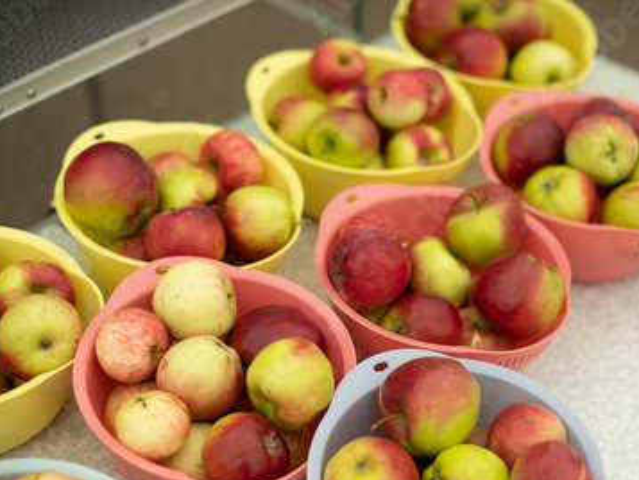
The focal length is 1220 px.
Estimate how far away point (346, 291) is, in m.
0.94
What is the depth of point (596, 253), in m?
1.05
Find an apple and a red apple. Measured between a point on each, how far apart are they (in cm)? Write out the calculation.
Apple: at (428, 405), depth ≈ 82.3 cm
Red apple: at (519, 296), depth ≈ 92.9 cm
Difference in the image plane ≈ 10.5 cm
Depth difference = 92.9 − 82.3 = 10.6 cm
Total distance = √(difference in the image plane² + depth difference²) = √(10.5² + 10.6²) = 14.9 cm
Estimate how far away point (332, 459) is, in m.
0.81
